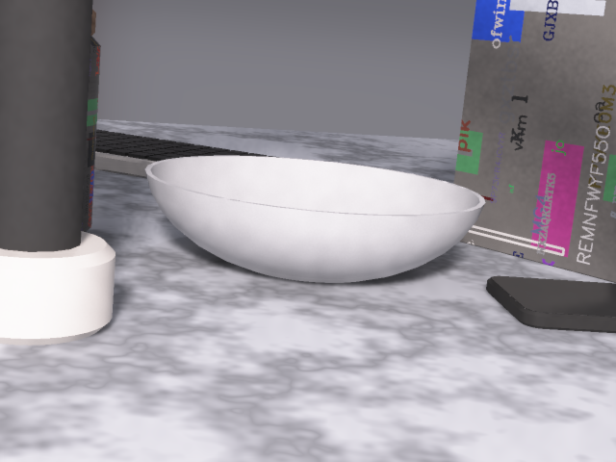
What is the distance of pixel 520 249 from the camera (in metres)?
0.640

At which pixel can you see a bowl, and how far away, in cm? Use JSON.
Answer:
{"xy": [312, 232], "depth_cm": 47.3}

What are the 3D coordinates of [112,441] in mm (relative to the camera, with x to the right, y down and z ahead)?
(-61, 65, 310)

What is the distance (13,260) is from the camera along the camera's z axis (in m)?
0.381

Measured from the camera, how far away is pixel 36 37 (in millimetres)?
376

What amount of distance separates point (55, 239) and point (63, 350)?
4.4cm

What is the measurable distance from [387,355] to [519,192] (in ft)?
0.829

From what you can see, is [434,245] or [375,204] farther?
[375,204]

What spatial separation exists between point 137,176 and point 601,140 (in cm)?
38.4

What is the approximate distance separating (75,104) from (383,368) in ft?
0.528

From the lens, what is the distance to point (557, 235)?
620mm

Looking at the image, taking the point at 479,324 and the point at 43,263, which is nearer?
the point at 43,263

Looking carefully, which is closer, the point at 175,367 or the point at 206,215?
the point at 175,367

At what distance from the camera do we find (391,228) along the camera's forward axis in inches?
18.86

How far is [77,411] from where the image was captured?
1.084 feet

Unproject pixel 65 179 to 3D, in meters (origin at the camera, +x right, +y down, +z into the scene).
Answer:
(-0.096, -0.020, 0.394)

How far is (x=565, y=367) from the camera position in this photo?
426 mm

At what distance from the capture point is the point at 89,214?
1.889 feet
